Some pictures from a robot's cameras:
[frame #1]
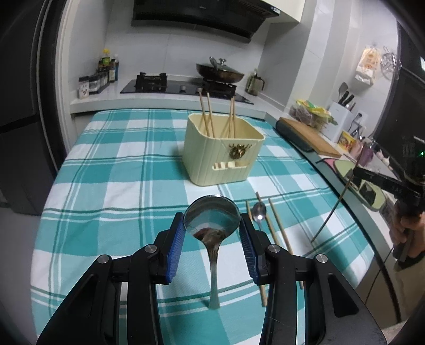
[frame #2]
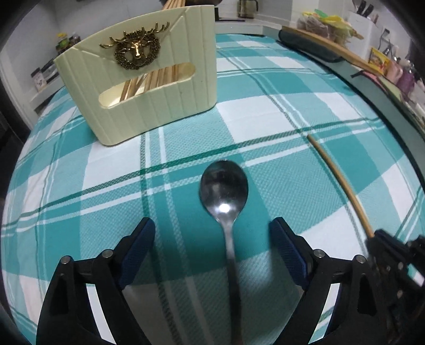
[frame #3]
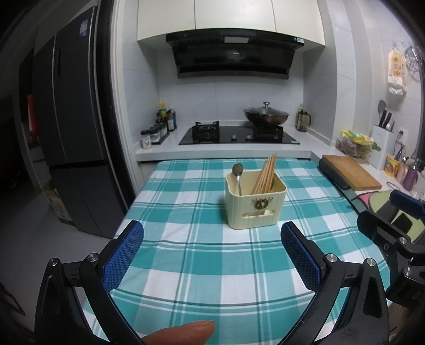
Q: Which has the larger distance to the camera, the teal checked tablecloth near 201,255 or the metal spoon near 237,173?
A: the metal spoon
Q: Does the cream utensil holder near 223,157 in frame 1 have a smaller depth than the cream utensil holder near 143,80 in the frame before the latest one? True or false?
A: false
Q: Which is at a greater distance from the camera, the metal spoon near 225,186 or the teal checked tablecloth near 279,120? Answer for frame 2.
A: the teal checked tablecloth
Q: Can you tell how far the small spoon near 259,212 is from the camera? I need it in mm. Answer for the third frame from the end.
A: 326 mm
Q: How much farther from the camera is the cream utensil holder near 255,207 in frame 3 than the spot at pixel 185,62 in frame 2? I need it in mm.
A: 285 mm
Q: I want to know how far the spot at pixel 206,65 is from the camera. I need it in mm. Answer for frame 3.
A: 1016 mm
